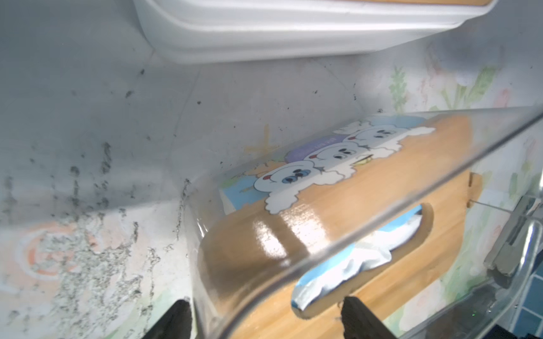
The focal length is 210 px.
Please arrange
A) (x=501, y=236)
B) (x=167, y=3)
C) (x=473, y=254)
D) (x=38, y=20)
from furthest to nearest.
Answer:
1. (x=501, y=236)
2. (x=473, y=254)
3. (x=38, y=20)
4. (x=167, y=3)

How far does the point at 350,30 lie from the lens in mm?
96

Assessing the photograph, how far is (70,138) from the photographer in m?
0.109

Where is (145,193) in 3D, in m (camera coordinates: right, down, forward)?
(-0.077, 0.014, 0.129)

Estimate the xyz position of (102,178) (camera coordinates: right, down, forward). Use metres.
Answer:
(-0.095, 0.005, 0.118)

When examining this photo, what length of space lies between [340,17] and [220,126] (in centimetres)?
8.6

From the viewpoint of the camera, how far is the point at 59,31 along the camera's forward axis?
0.328 ft

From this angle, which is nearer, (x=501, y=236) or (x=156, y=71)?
(x=156, y=71)

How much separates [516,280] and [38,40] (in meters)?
0.664

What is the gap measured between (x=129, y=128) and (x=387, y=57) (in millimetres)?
201

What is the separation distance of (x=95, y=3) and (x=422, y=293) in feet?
1.484

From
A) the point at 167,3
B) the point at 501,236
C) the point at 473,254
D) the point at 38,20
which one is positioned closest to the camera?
the point at 167,3

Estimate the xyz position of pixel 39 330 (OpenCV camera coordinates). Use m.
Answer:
(-0.138, 0.090, 0.119)

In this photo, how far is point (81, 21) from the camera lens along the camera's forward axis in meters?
0.102

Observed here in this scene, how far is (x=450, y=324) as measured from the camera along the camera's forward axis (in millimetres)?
378

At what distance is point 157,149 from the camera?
12.7cm

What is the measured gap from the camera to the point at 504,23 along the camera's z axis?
25.0cm

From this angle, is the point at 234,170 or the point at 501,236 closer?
the point at 234,170

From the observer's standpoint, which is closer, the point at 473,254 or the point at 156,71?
the point at 156,71

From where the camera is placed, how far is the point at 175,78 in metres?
0.123

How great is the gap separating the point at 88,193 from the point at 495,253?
1.936 ft

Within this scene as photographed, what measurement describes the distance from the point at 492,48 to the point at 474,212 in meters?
0.213

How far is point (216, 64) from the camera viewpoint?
13.0 centimetres
